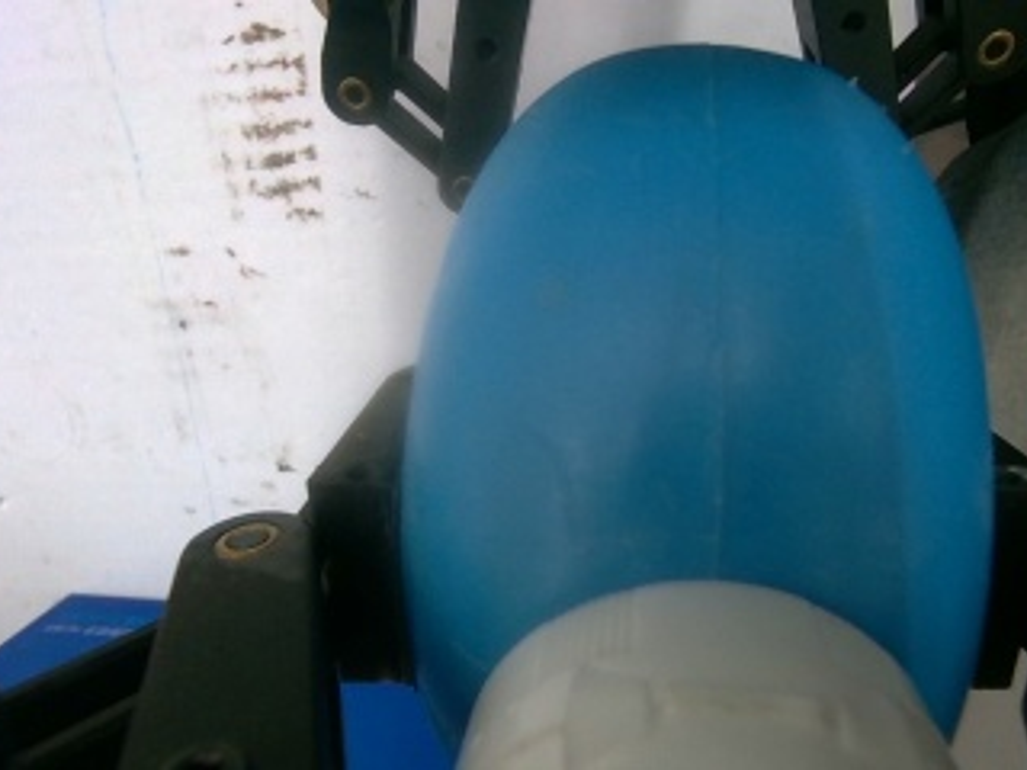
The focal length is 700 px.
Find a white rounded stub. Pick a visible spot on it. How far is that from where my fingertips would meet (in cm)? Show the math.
Where the fingertips would meet: at (644, 425), depth ≈ 11.2 cm
White rounded stub: at (688, 675), depth ≈ 5.0 cm
Forward = object depth - fingertip depth = 5.0 - 11.2 = -6.2 cm
Right of the fingertips ≈ -0.3 cm
Down from the fingertips ≈ 1.5 cm
Distance = √(forward² + right² + down²) = √((-6.2)² + (-0.3)² + 1.5²) = 6.4 cm
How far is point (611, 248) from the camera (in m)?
0.067
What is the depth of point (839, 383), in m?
0.064
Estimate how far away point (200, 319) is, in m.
0.296
